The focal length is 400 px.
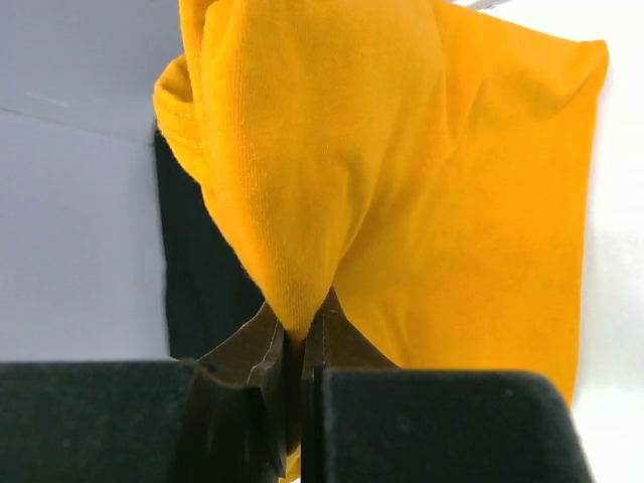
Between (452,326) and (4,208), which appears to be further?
(4,208)

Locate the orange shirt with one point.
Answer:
[433, 181]

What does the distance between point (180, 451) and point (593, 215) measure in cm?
24.8

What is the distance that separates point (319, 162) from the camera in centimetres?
9.9

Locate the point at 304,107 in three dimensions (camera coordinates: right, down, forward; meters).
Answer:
(-0.005, -0.033, 0.092)

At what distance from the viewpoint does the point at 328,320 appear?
10.4 centimetres

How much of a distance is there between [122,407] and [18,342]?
40.0cm

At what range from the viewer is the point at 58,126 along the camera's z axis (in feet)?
1.254

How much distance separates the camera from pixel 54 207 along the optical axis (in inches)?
14.65

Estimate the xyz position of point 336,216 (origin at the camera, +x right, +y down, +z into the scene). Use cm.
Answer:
(0.3, -0.8, 10.7)

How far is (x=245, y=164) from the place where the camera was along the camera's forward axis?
8.7 centimetres

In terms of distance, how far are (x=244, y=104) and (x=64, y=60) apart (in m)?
0.283

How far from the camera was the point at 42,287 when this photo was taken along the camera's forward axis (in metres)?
0.357

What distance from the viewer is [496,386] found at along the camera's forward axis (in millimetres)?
34

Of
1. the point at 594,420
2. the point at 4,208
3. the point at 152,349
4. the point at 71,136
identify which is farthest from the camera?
the point at 152,349

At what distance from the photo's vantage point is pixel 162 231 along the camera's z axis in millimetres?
372

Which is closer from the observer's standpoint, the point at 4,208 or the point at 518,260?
the point at 518,260

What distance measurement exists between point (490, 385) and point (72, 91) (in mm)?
394
